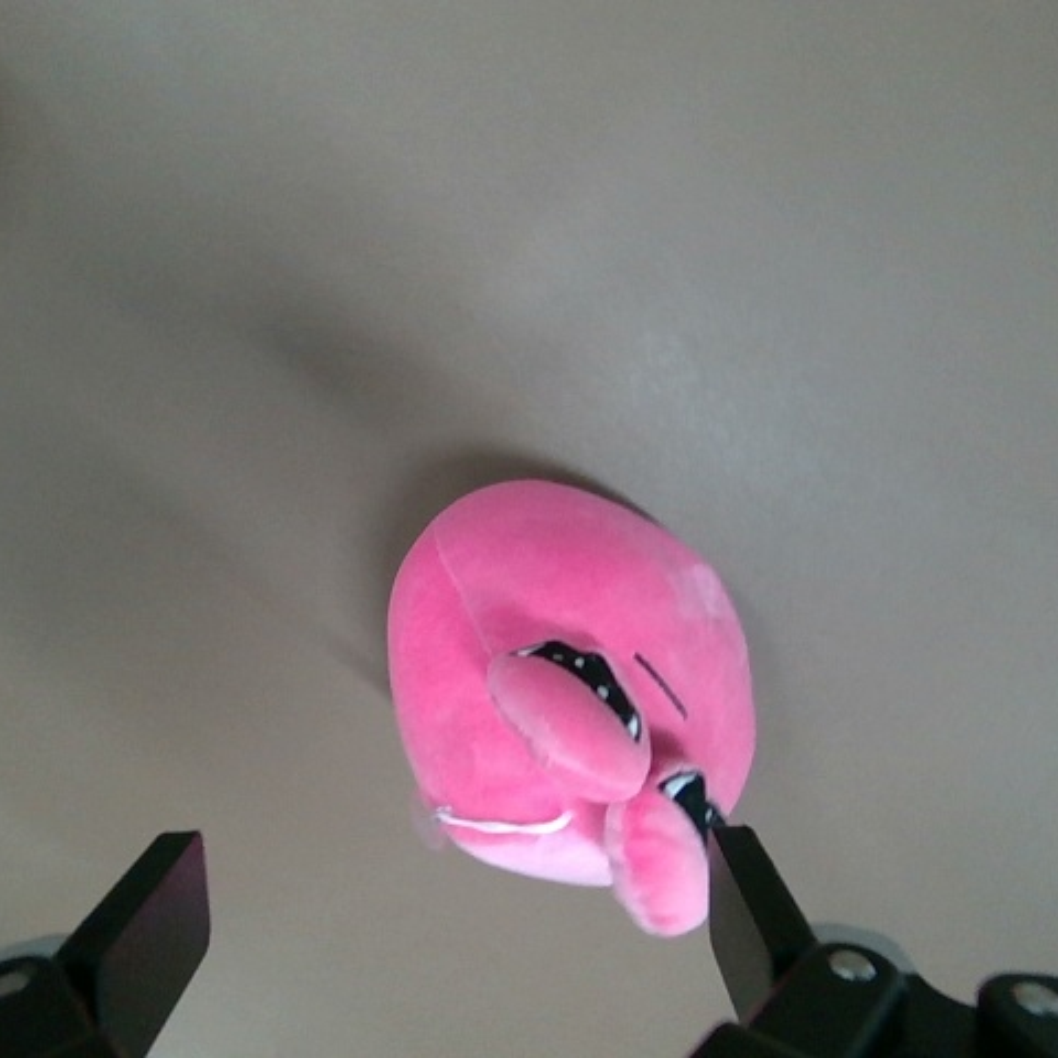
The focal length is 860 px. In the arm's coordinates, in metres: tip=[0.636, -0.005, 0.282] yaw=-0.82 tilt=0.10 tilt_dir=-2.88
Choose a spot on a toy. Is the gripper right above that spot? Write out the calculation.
Toy: pixel (569, 655)
Spot straight below the gripper: (501, 598)
Error right in the picture ≈ 0.024 m
Error up in the picture ≈ -0.012 m
Picture right, in the arm's axes = (cos(yaw), sin(yaw)) = (cos(-0.82), sin(-0.82)) = (0.682, -0.731)
Picture up, in the arm's axes = (-sin(yaw), cos(yaw)) = (0.731, 0.682)
Move = error right × picture right + error up × picture up = 0.024 × (0.682, -0.731) + (-0.012) × (0.731, 0.682) = (0.008, -0.026) m
Goal = tip + move = (0.636, -0.005) + (0.008, -0.026) = (0.644, -0.031) m
Distance to move = √(0.008² + (-0.026)²) = 0.027 m
Lined up (within 0.02 m)? 0.027 ≥ 0.02, so no
